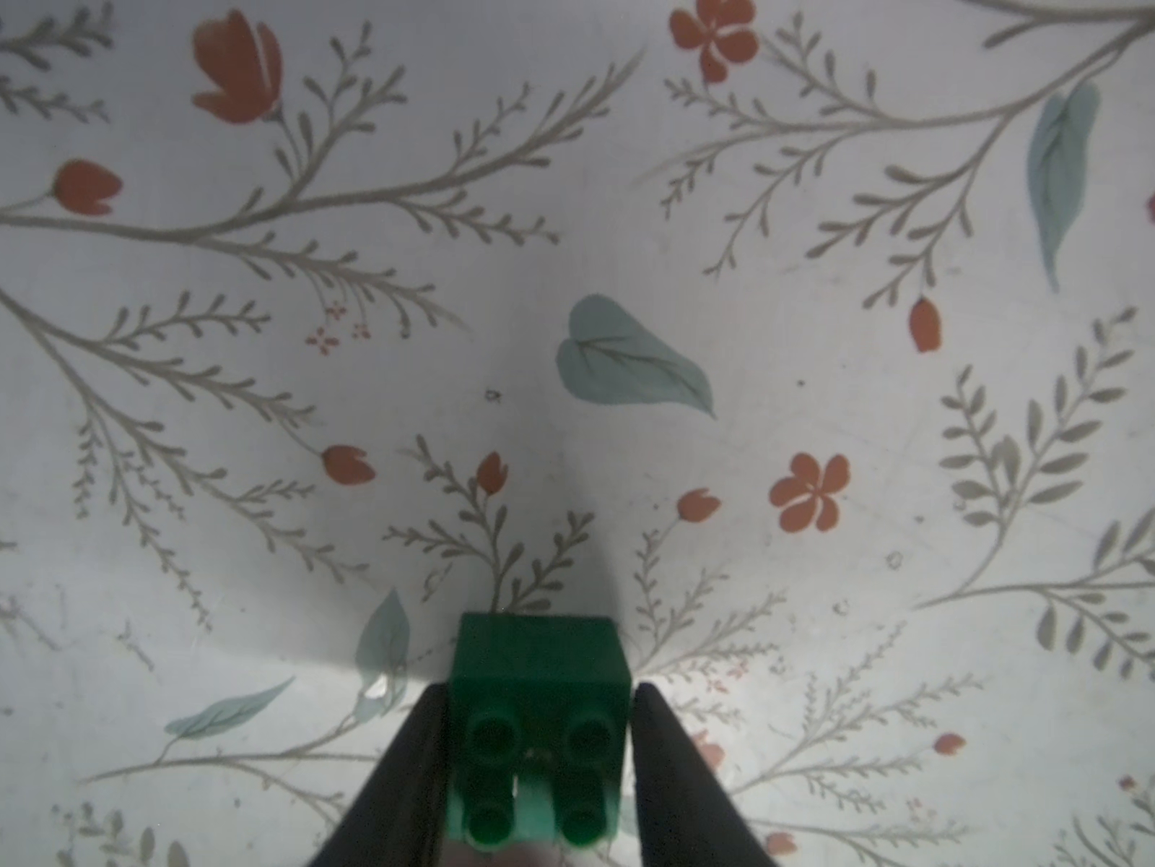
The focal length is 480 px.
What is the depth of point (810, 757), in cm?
10.9
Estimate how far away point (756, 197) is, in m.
0.09
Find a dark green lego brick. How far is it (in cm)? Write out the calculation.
Pixel: (539, 673)
Endpoints: (450, 731), (624, 734)
Apparent size = √((624 - 450)² + (734 - 731)²) = 174 px
True size ≈ 3.0 cm
Distance from the camera = focal length × true size / apparent size = 480 × 3.0 / 174 = 8.3 cm
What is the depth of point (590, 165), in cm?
8.5
